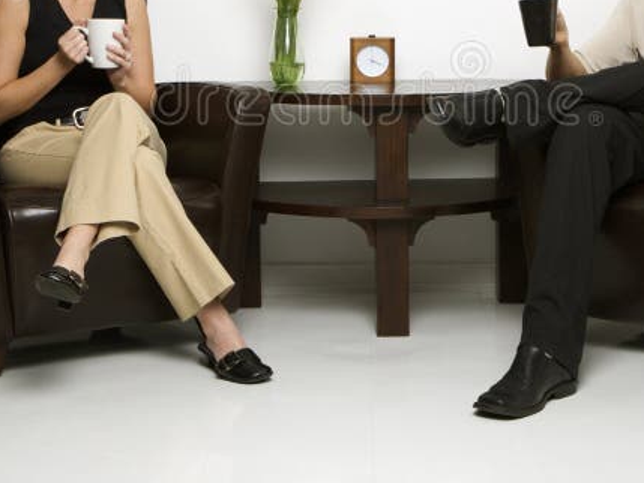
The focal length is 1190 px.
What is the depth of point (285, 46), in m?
3.381
